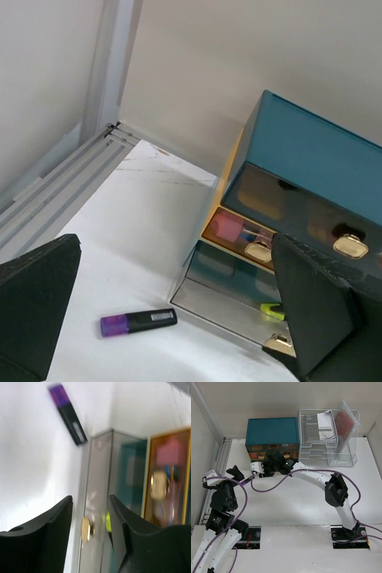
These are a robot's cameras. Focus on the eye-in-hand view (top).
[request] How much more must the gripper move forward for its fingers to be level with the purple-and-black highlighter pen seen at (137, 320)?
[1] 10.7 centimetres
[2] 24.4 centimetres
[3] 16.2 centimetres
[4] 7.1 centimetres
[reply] 4
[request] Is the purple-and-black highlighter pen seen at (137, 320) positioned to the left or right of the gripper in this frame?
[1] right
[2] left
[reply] 2
